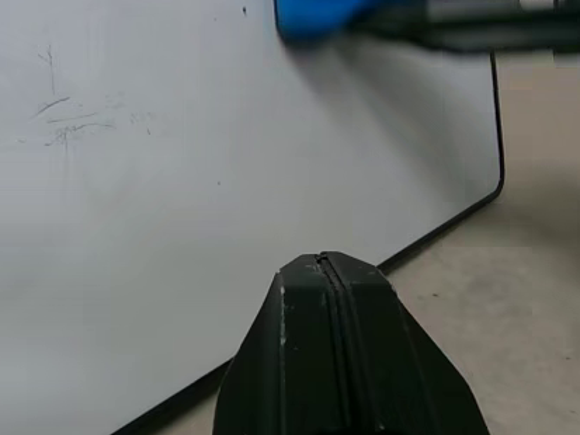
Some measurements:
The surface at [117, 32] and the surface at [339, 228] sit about 10.4 centimetres from each other.
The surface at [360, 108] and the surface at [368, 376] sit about 15.2 centimetres from each other.
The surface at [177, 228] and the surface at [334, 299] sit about 8.9 centimetres from each other.
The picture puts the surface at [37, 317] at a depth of 13.0 centimetres.
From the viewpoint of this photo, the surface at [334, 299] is 7.5 centimetres away.
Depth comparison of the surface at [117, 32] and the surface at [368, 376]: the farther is the surface at [117, 32].
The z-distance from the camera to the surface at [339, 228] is 20.4 centimetres.
